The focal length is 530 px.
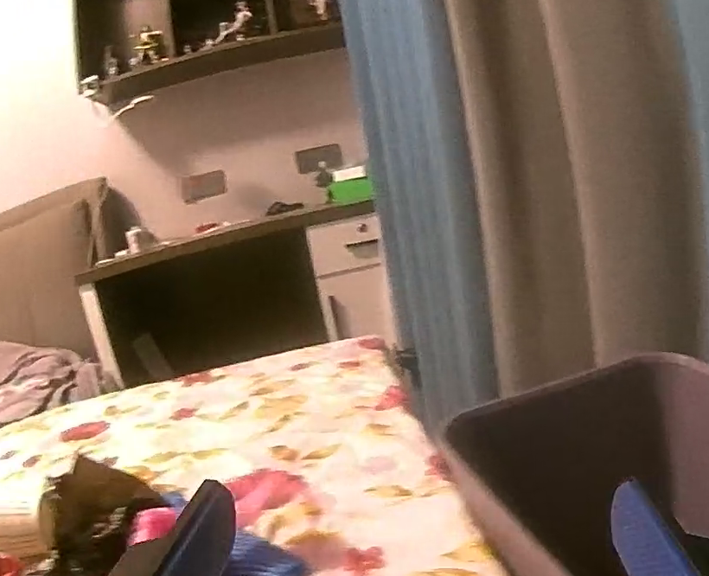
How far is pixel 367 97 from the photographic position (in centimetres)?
130.6

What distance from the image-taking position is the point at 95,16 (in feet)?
5.625

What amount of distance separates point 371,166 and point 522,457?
1166mm

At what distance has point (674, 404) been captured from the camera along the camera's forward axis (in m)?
0.390

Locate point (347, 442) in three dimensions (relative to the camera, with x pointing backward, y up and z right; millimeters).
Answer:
(-461, -136, -8)

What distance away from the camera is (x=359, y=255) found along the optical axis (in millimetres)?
1548

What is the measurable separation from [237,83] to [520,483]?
194.9 cm

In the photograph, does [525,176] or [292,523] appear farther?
[525,176]

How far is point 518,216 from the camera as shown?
1.722ft

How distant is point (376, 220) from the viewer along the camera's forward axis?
1.539m

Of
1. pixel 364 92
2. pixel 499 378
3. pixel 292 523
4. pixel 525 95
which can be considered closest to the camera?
pixel 292 523

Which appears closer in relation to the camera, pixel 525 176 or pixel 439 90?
pixel 525 176

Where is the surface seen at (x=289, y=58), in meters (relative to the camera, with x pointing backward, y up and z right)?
(-1.969, 0.906, -0.274)

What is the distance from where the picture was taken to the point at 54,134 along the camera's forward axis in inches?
74.56

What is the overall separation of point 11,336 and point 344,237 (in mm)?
1290

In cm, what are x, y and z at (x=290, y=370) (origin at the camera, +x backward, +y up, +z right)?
(-68.7, -10.6, -8.3)

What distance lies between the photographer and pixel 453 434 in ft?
1.187

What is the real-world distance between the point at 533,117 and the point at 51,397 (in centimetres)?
144.2

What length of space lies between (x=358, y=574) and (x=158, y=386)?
21.34 inches

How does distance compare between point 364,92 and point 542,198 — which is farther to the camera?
point 364,92

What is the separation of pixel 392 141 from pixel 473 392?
61.3 cm

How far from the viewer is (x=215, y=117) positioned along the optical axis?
1.986m

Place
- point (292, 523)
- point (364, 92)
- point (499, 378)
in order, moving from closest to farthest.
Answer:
1. point (292, 523)
2. point (499, 378)
3. point (364, 92)
